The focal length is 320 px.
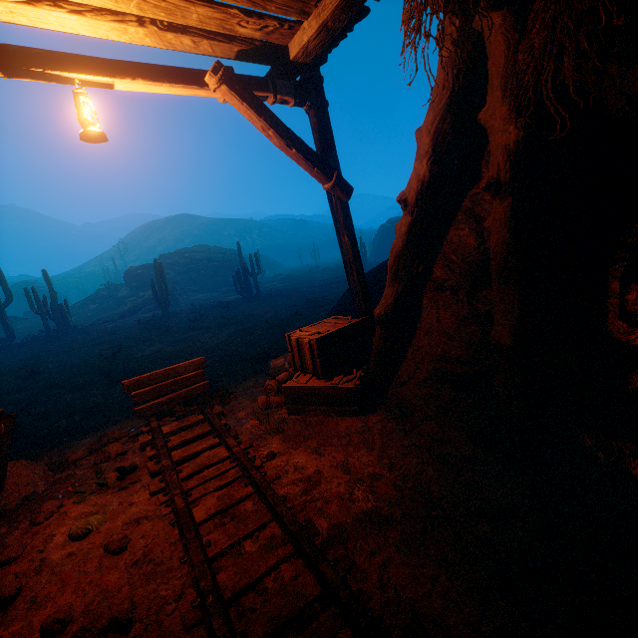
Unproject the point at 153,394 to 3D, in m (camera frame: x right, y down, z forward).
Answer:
(-2.51, 1.14, 4.82)

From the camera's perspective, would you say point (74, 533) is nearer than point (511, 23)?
No

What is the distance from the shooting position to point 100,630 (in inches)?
80.0

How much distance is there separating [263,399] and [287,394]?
2.24 ft

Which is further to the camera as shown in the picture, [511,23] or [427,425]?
[427,425]

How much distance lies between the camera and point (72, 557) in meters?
2.69

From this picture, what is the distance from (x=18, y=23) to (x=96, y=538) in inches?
178

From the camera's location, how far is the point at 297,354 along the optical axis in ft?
15.1

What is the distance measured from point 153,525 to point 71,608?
0.76m

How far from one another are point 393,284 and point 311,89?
276cm

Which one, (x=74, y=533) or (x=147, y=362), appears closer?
(x=74, y=533)

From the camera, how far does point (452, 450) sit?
3336mm

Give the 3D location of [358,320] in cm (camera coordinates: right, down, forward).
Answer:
(59, 2, 482)

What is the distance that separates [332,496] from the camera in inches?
118

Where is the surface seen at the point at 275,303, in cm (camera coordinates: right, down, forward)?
(-250, -89, 1838)

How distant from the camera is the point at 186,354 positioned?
10617 mm

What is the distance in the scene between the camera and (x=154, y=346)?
12516mm

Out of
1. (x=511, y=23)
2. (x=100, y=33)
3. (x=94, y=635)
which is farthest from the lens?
(x=100, y=33)

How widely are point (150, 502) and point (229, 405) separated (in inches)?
91.3

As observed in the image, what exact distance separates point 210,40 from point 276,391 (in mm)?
4324

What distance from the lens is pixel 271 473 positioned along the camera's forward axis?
11.2 ft

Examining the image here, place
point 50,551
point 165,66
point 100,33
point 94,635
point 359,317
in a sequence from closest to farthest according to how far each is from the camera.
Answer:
1. point 94,635
2. point 50,551
3. point 100,33
4. point 165,66
5. point 359,317

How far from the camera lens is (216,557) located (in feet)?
8.44
